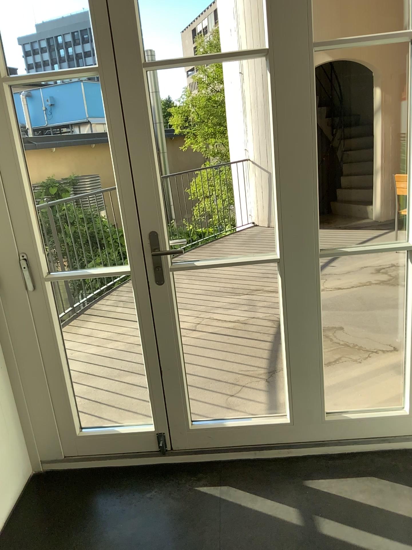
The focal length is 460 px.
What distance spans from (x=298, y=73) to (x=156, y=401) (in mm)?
1501

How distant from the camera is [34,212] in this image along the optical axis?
188 cm

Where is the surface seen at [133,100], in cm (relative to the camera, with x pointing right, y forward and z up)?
(-28, 172, 65)

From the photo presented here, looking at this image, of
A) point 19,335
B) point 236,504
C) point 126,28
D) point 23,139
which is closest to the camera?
point 126,28

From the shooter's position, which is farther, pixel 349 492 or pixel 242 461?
pixel 242 461

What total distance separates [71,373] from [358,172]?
3219 millimetres

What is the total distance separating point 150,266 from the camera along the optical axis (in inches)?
75.2

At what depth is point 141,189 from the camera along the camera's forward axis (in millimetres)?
1815

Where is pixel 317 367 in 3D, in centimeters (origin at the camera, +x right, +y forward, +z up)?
(49, 203, -42)

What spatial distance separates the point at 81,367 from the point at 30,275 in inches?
39.9

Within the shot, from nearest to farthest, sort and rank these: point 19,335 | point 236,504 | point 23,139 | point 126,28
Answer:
point 126,28
point 236,504
point 19,335
point 23,139

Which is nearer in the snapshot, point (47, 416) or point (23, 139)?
point (47, 416)

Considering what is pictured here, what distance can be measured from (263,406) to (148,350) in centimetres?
96

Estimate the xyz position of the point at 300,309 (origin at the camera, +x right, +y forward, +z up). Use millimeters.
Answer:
(394, 1925, -151)

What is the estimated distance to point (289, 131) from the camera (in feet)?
5.68

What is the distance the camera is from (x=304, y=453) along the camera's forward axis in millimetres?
2129

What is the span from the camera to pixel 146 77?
5.60 feet

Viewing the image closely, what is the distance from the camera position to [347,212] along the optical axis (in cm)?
430

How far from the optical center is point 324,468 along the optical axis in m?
2.04

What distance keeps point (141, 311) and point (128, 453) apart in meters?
0.73

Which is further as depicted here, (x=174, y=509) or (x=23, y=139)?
(x=23, y=139)

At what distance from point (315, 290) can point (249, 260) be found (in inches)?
12.1

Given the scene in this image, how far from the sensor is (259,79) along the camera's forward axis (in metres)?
1.73
